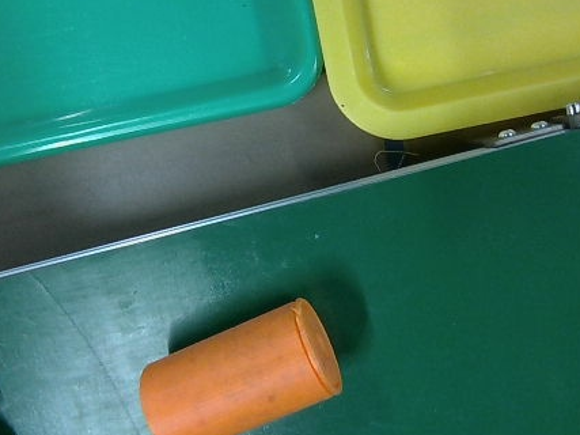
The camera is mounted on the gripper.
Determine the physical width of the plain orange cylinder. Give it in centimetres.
4.3 cm
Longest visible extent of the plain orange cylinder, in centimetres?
8.6 cm
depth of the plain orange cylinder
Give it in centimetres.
26.6 cm
